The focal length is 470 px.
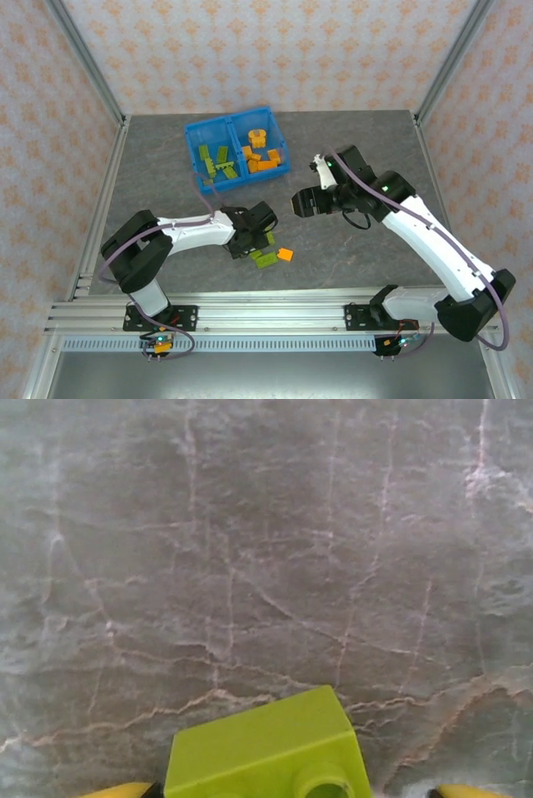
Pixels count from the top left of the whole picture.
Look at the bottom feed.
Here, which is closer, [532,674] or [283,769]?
[283,769]

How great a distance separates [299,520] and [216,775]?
45mm

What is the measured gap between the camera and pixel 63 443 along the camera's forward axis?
77mm

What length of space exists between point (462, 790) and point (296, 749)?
34mm

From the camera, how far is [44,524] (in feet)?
0.260

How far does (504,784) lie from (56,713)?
0.095m

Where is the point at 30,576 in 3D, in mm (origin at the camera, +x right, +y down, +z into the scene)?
(-40, -4, 81)

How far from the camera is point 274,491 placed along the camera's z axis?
0.081 metres

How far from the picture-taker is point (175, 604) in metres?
0.084

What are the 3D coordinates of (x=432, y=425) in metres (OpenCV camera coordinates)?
(0.029, -0.030, 0.081)

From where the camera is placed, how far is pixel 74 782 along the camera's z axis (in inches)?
3.54

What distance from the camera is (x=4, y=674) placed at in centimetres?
8.4

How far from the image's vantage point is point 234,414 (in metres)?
0.078

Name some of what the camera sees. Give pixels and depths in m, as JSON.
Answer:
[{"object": "lime green lego", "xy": [269, 762], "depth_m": 0.072}]

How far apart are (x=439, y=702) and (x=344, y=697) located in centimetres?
2.0

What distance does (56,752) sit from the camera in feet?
0.289
